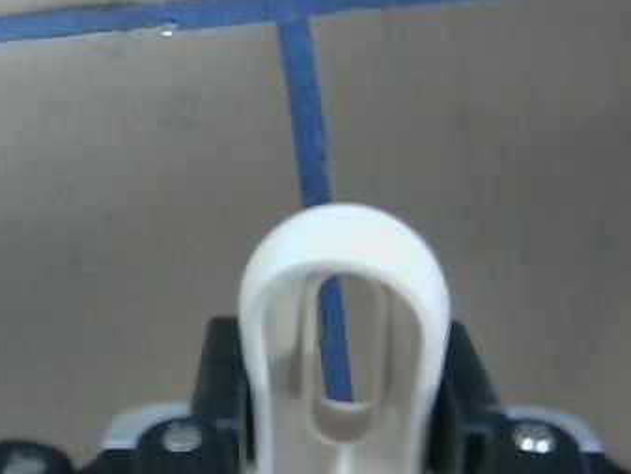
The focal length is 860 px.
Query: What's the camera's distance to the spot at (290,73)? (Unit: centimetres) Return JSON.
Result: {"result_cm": 26.6}
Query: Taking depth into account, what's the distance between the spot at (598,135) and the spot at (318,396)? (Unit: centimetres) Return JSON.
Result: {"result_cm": 14.9}
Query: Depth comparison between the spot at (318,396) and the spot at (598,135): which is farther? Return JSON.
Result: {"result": "spot at (598,135)"}
